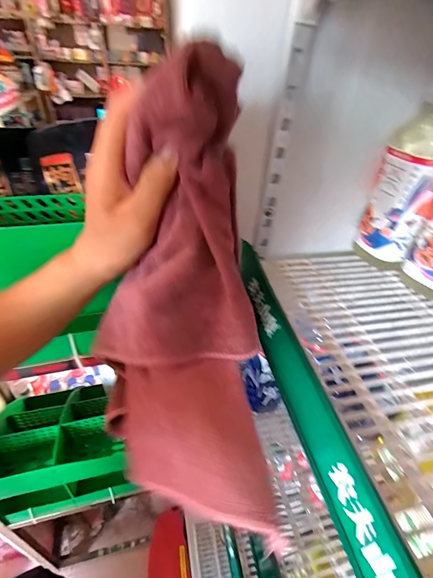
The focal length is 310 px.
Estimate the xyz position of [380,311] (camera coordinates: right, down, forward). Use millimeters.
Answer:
(161, 22, 301)

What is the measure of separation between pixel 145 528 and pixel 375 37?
1584 mm

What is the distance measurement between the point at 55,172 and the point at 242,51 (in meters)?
0.320

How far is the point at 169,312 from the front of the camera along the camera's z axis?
0.217m

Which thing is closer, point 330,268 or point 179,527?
point 330,268

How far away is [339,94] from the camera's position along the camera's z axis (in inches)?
11.21

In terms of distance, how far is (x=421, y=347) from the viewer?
0.267 metres

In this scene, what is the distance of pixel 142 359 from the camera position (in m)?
0.214

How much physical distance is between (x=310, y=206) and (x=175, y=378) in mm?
247

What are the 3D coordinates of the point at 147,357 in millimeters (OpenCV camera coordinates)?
(-48, 48, 213)

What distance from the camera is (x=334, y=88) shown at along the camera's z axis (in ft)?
0.919

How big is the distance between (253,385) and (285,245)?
8.89 inches

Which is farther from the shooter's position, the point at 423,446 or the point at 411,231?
the point at 411,231

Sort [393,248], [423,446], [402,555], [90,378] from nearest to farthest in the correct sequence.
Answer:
[402,555], [423,446], [393,248], [90,378]

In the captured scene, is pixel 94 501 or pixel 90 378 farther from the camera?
pixel 90 378

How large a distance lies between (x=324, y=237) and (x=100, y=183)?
0.275 m

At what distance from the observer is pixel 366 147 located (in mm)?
319

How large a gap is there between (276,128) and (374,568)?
316 millimetres

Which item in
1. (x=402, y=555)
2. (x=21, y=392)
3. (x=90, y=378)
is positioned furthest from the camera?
(x=90, y=378)

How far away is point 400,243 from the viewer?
33.1cm

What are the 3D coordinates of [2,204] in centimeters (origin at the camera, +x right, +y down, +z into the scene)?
(-28.8, -11.4, 41.1)

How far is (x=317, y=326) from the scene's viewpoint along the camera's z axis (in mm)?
279

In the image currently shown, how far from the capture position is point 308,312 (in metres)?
0.293
